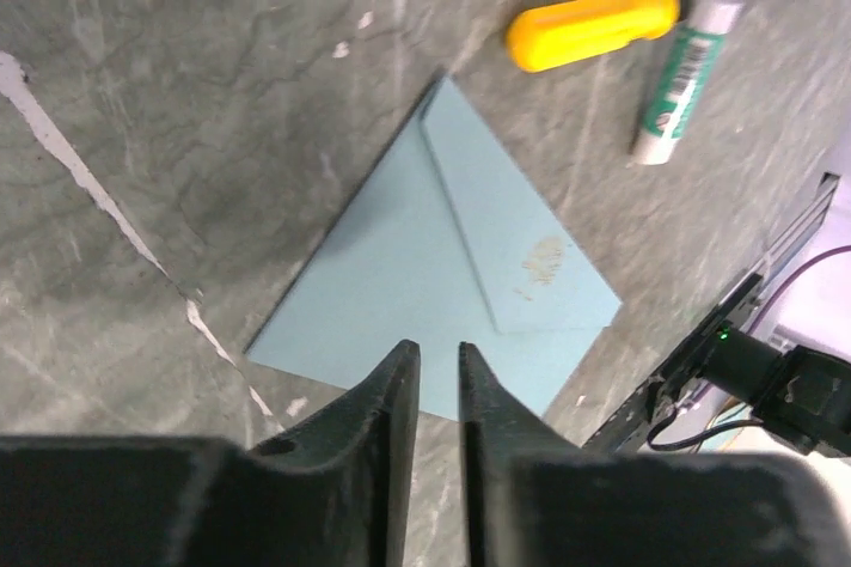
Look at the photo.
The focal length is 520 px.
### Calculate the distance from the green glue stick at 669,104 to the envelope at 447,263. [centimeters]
13 centimeters

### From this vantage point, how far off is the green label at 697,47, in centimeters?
22 centimeters

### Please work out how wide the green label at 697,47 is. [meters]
0.02 meters

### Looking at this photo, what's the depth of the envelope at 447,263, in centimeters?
21 centimeters

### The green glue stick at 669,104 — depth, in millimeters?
237 millimeters

